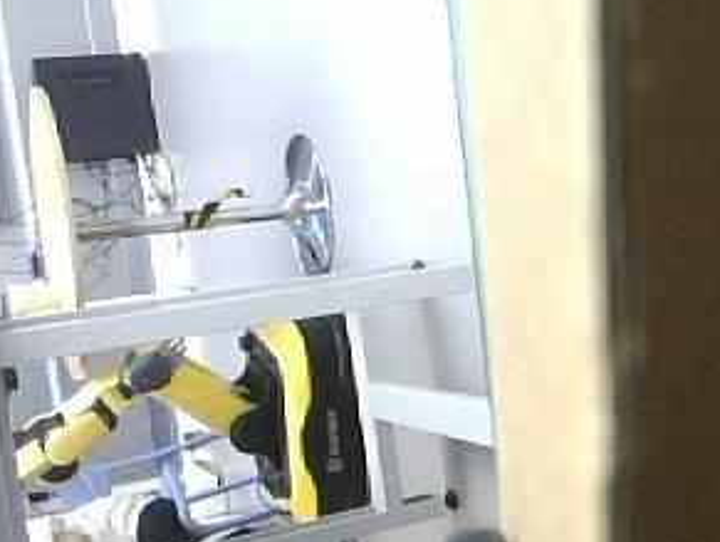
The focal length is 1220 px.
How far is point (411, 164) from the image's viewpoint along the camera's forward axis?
2692 mm

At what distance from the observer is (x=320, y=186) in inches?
128.56

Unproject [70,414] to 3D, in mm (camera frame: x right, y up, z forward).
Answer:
(-667, -337, 2975)

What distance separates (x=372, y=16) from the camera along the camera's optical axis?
9.149 feet

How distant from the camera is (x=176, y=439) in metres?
4.268

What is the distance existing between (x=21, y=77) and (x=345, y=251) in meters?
2.089

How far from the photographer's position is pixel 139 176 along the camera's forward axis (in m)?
4.746

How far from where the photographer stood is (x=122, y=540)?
3692 millimetres

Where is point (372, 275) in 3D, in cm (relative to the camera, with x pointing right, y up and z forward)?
(1.9, -0.8, 185.3)

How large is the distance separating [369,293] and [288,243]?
5.694ft

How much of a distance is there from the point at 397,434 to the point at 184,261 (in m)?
1.818

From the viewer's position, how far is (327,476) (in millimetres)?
3128

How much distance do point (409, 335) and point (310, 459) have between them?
463 mm

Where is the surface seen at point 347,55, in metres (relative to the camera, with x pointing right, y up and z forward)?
(-0.027, 0.513, 2.953)

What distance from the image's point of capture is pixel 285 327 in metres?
3.201

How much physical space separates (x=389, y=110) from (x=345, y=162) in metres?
0.331

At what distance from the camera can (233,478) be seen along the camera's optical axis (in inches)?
143.87
